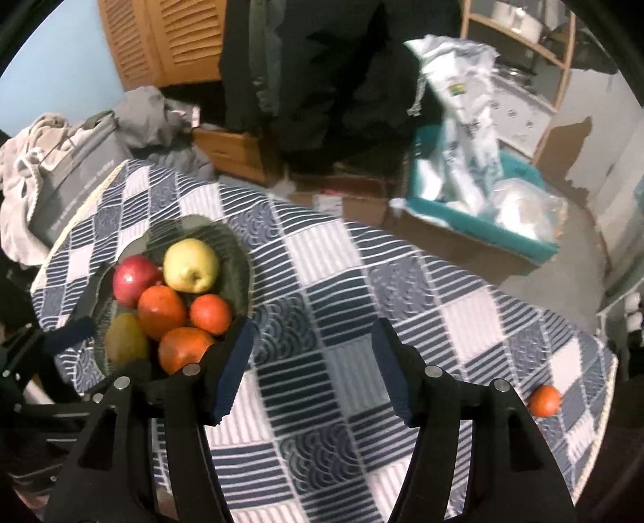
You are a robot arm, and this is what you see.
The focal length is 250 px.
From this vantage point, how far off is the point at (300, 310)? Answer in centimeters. About 25.4 cm.
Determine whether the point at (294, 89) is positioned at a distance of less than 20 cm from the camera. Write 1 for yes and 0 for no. 0
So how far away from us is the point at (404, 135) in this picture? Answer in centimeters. Somewhere near 44.9 cm.
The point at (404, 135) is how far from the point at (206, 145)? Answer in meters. I'd say 0.705 m.
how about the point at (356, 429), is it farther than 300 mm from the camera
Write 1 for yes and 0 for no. 0
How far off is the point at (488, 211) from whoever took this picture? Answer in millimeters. The depth is 380 mm.
